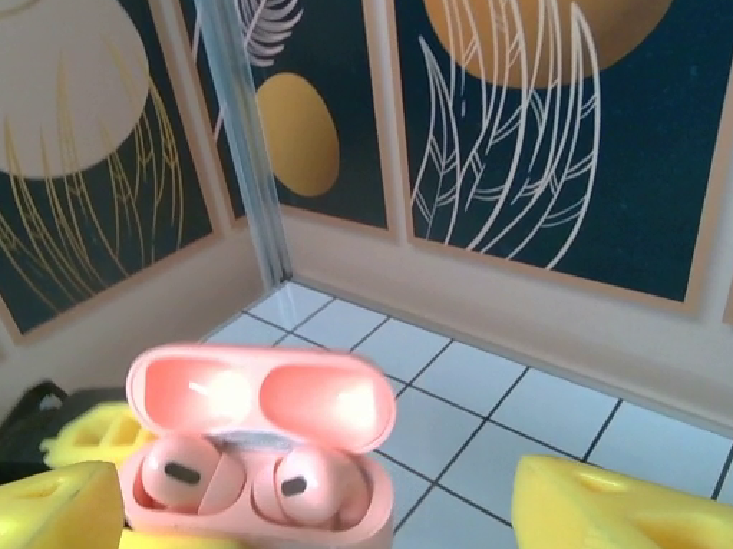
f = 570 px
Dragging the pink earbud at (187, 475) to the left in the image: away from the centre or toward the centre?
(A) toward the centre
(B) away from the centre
B
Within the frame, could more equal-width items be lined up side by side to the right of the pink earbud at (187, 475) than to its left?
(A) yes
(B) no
A
